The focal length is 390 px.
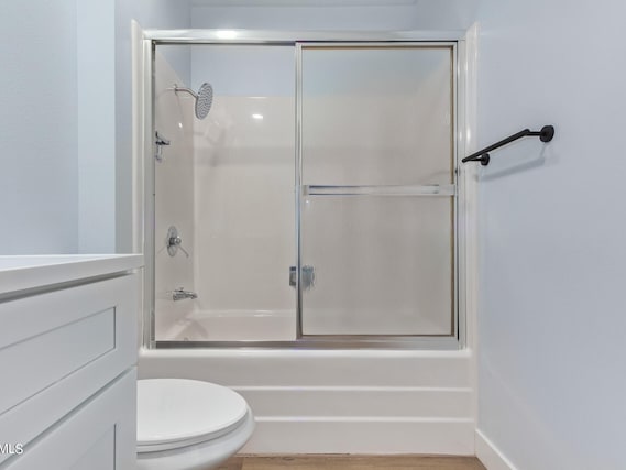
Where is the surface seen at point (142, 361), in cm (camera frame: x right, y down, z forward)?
(-74, 55, 166)

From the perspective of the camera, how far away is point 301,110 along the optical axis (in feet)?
6.60

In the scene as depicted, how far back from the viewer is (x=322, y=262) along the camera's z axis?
6.91 feet

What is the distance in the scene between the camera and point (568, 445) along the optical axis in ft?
3.71

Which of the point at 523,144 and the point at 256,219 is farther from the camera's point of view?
the point at 256,219

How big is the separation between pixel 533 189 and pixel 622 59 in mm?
440

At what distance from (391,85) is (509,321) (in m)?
1.33

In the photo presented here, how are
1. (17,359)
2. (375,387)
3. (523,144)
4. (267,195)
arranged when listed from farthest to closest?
(267,195) → (375,387) → (523,144) → (17,359)

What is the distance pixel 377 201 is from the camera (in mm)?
2068

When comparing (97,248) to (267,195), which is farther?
(267,195)

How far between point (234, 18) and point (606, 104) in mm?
2405

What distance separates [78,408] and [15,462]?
13cm

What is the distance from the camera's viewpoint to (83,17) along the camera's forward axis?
4.46 feet

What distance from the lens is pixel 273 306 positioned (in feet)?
8.76

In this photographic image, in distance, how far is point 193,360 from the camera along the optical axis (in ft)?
5.51

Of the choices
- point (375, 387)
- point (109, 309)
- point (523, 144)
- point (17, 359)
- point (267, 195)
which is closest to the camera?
point (17, 359)

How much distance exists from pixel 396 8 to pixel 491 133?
5.34ft

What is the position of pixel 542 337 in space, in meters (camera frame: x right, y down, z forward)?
(0.71, 0.32, 1.24)

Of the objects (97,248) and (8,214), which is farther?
(97,248)

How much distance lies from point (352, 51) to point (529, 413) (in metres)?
1.77

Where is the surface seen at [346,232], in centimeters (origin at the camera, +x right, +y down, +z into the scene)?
(18, -1, 213)

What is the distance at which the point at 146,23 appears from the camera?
1.81 metres

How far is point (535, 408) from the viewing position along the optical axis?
1.29 meters
